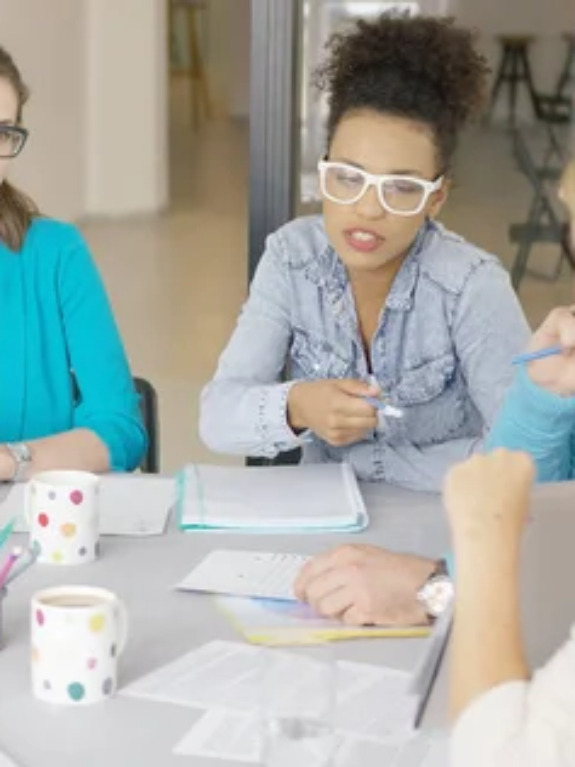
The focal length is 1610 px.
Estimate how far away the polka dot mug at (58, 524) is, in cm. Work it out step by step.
Edges: (62, 470), (62, 566)
Real span ≈ 11.1 cm
Span in pixels = 566 − 470 = 96 px
Distance = focal length × real span ÷ span in pixels = 1610 × 11.1 ÷ 96 = 186.2 cm
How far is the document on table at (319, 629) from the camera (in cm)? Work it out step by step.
Edges: (220, 610), (431, 628)
Real span ≈ 22.0 cm
Span in pixels = √((431 − 220)² + (628 − 610)²) = 212 px
Distance = focal length × real span ÷ span in pixels = 1610 × 22.0 ÷ 212 = 167.1 cm
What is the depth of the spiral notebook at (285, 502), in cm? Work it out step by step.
Edges: (178, 501), (363, 500)
Real span ≈ 24.5 cm
Span in pixels = √((363 − 178)² + (501 − 500)²) = 185 px
Distance = focal length × real span ÷ span in pixels = 1610 × 24.5 ÷ 185 = 213.2 cm
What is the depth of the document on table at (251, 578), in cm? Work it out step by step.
Edges: (176, 583), (294, 592)
Real span ≈ 13.4 cm
Span in pixels = √((294 − 176)² + (592 − 583)²) = 118 px
Distance = focal length × real span ÷ span in pixels = 1610 × 13.4 ÷ 118 = 182.8 cm
